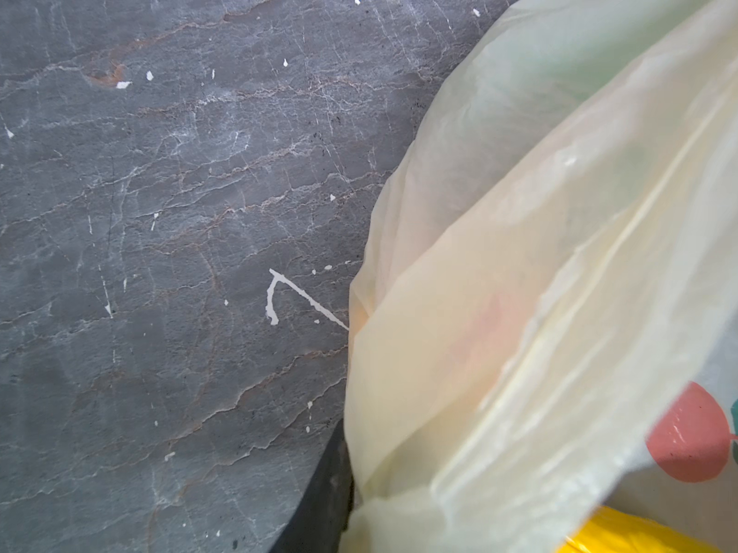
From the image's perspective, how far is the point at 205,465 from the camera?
143 millimetres

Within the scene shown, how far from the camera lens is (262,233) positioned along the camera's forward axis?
0.162m

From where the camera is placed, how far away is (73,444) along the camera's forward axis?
14.4cm

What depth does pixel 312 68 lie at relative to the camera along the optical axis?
17.9 centimetres

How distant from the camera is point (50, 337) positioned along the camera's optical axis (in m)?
0.152

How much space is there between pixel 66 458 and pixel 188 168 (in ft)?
0.448

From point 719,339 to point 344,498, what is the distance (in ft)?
0.637

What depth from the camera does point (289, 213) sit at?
6.45 inches

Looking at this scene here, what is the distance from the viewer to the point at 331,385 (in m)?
0.150

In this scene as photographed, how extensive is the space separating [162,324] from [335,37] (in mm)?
177

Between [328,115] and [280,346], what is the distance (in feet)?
0.395

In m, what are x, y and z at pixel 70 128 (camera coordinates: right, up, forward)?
(-0.161, 0.075, 0.170)

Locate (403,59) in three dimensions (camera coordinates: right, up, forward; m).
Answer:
(0.021, 0.121, 0.181)

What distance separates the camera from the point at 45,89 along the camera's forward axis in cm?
17.4

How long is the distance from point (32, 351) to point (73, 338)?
18 mm

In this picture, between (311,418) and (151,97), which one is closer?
(311,418)

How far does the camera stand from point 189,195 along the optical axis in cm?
16.5

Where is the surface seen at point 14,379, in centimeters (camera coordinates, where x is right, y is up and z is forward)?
(-16.3, -4.4, 14.8)

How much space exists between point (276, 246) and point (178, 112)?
9.2 cm
